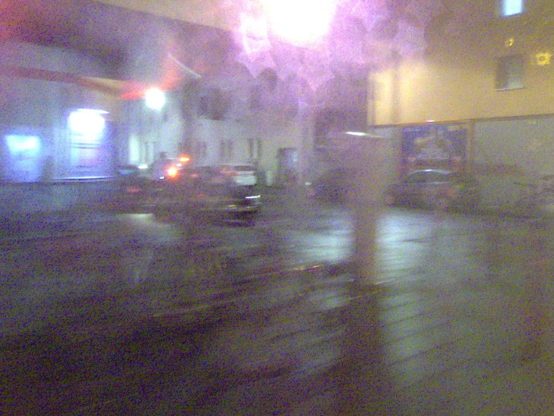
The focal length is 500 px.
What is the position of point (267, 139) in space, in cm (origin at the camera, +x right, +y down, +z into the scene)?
(-63, -452, 3444)

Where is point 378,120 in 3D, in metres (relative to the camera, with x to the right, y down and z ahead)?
(5.09, -4.17, 24.65)

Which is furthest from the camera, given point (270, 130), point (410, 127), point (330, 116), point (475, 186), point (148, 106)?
point (148, 106)

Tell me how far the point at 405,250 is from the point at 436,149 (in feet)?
47.9

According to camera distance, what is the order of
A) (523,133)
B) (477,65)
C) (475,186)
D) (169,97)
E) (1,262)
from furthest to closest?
(169,97) → (477,65) → (523,133) → (475,186) → (1,262)

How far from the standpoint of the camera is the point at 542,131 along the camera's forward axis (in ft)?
60.6

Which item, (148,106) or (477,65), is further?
(148,106)

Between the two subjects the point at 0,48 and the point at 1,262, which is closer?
the point at 1,262

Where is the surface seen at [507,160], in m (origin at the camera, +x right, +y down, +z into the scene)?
(9.20, -1.81, 19.59)

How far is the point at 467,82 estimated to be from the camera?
20.7 meters

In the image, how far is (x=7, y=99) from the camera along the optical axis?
24.4ft

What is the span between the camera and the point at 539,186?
18.7 metres

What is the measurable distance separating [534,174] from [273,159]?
1828 centimetres

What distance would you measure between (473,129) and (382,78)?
18.4 feet

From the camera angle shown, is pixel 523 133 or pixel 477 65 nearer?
pixel 523 133

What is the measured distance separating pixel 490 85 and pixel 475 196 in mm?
5180

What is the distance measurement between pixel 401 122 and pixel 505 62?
5.03 meters

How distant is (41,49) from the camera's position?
25.9 ft

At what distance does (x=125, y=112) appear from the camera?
32.0 feet

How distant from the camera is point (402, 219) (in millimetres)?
13868

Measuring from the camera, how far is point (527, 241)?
403 inches

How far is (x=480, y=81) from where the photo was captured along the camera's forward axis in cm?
2022

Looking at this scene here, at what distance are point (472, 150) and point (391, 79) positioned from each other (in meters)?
5.53
